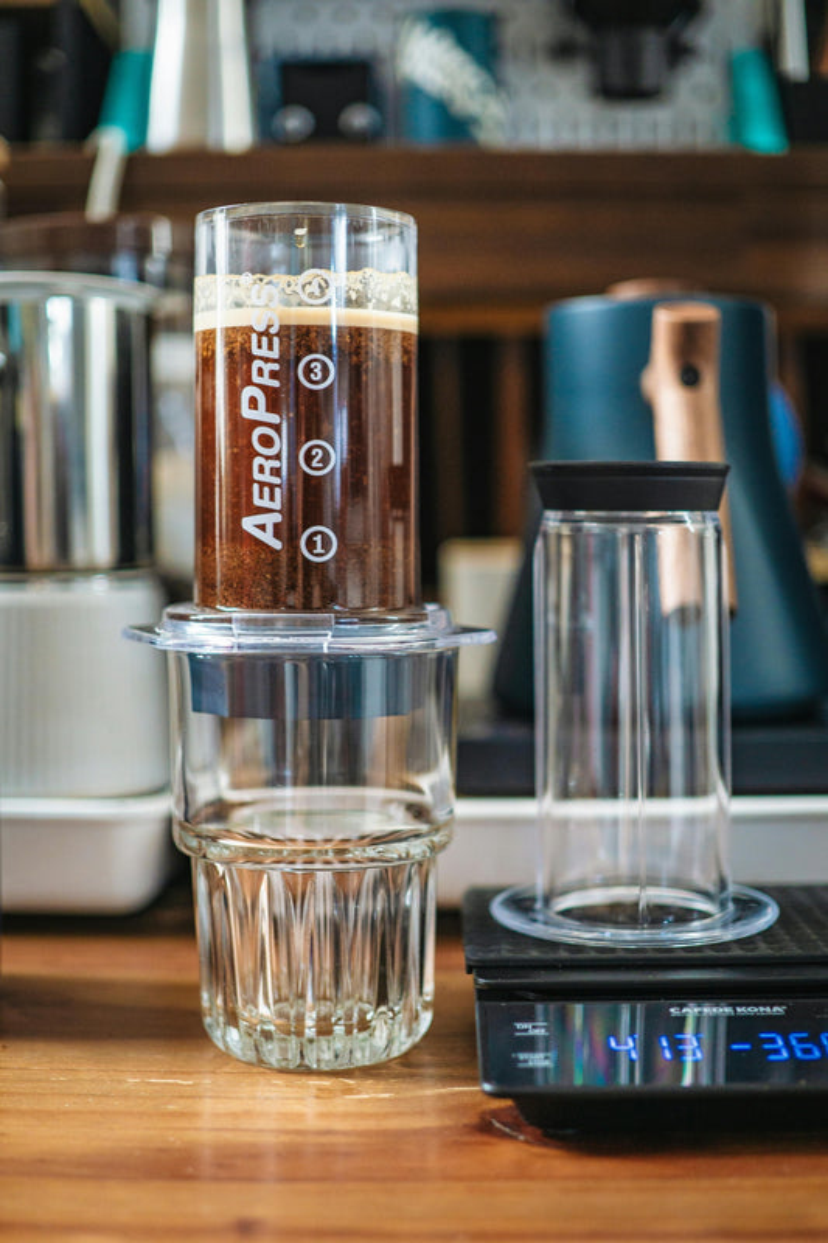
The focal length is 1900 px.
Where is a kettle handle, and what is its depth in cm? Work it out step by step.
Position in the image: (688, 395)
Opposite edges: (673, 302), (732, 609)
Size in the image = sqrt((732 - 673)^2 + (609 - 302)^2) = 313 px
Physical size: about 12.0 cm
Distance from the camera = focal length * physical size / size in the image = 1900 * 12.0 / 313 = 72.8 cm
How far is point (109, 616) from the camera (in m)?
0.765
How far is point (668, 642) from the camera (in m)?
0.709
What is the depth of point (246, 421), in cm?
62.4
